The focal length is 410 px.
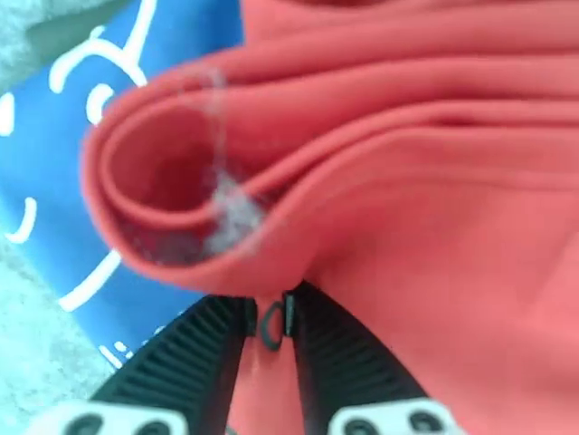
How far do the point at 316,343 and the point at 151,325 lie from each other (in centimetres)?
5.6

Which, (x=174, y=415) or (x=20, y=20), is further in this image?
(x=20, y=20)

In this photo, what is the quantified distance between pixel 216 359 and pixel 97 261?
0.165 ft

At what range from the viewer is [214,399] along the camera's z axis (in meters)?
0.086

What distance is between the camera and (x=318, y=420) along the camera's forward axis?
0.078 m

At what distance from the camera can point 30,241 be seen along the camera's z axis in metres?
0.118

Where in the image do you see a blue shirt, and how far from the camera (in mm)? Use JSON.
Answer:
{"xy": [54, 181], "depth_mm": 106}

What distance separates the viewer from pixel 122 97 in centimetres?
9.2

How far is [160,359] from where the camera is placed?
91 millimetres

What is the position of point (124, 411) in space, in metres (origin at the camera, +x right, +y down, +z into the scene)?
(-0.031, 0.035, 0.073)

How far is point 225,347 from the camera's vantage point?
0.322 ft

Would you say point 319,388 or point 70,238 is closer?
point 319,388

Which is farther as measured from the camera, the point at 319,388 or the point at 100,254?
the point at 100,254

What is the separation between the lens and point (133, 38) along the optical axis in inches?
3.50

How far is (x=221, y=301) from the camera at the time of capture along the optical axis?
0.115m

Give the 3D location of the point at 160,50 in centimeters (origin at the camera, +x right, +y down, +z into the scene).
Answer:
(-3.1, -3.7, 9.0)

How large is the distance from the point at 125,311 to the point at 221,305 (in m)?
0.034

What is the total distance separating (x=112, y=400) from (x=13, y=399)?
0.157m

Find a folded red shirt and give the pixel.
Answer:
(434, 181)
